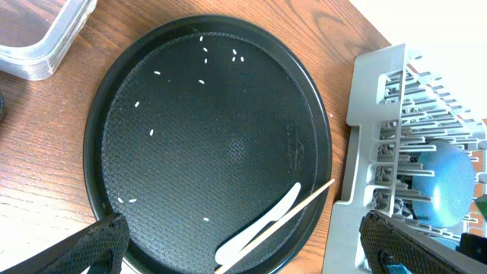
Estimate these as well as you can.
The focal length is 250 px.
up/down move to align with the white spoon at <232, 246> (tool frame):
0.200 metres down
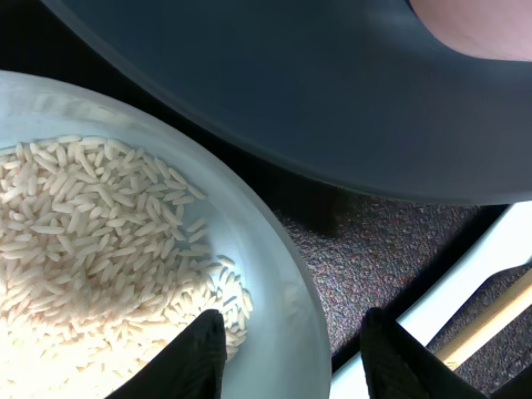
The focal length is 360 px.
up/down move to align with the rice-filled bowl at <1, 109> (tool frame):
0.054 metres up
